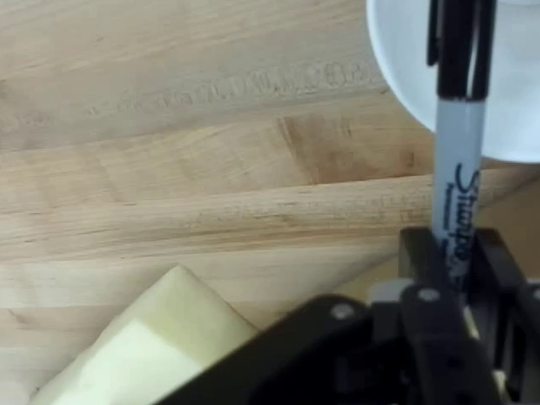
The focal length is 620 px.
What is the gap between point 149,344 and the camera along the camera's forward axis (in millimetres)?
380

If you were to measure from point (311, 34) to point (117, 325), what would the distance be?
0.781 ft

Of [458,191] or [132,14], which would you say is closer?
[458,191]

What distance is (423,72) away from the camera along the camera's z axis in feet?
0.59

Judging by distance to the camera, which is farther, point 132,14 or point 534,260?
point 132,14

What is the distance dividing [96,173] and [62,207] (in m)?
0.04

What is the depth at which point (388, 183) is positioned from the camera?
0.32 m

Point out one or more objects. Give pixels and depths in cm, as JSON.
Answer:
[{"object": "table", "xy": [327, 144], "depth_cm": 32.0}]

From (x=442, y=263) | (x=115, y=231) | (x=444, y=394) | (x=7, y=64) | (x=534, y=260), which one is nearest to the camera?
(x=444, y=394)

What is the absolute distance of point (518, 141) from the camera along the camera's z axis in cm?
17.3

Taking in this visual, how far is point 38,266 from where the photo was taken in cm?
45.6

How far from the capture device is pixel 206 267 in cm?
40.4

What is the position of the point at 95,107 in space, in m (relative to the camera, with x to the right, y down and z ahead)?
(-0.095, -0.052, 0.355)

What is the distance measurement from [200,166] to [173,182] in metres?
0.02

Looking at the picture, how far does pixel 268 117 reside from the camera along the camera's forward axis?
0.32m

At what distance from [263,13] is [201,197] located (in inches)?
4.79

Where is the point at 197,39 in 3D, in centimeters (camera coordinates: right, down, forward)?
(-3.5, -8.0, 31.0)

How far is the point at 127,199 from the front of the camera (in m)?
0.39
